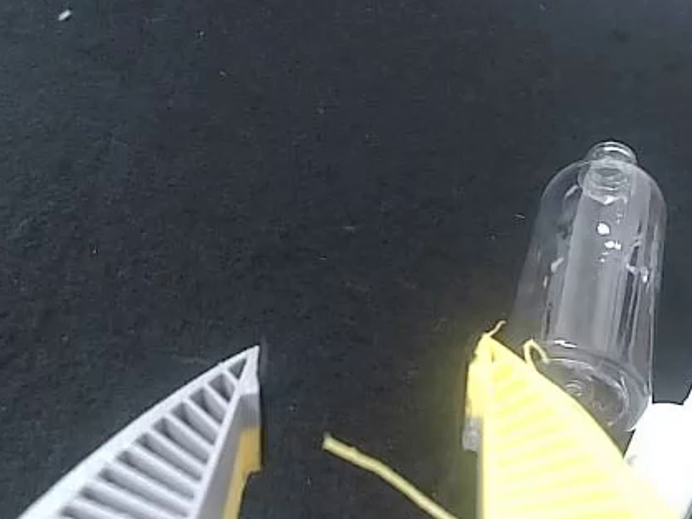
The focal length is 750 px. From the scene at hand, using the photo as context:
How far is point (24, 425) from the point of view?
0.223 meters

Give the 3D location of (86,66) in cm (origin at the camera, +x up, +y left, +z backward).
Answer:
(8.9, 12.0, -34.6)

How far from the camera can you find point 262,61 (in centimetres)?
35.4

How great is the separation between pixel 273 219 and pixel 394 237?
1.81 inches

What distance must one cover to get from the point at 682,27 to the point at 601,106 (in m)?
0.094

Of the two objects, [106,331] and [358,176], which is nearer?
[106,331]

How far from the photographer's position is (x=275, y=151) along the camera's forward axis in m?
0.309

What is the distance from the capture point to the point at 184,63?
0.351m

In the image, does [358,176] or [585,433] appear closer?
[585,433]

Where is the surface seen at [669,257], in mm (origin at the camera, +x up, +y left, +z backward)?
(1, -118, -275)

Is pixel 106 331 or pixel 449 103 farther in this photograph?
pixel 449 103

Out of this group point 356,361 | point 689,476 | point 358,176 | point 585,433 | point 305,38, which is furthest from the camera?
point 305,38

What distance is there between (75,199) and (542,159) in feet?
0.613

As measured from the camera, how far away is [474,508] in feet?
0.684

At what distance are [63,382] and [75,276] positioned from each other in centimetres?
4.3

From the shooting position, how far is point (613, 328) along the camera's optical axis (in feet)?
0.671

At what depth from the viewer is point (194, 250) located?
0.270m

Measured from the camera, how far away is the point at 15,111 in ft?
1.056

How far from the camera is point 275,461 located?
8.53 inches

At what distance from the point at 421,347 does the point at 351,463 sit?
0.046 m

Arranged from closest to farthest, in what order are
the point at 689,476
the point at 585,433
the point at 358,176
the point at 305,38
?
the point at 585,433 → the point at 689,476 → the point at 358,176 → the point at 305,38

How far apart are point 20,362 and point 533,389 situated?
0.178 meters

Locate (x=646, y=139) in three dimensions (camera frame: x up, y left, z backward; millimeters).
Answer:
(52, -129, -323)
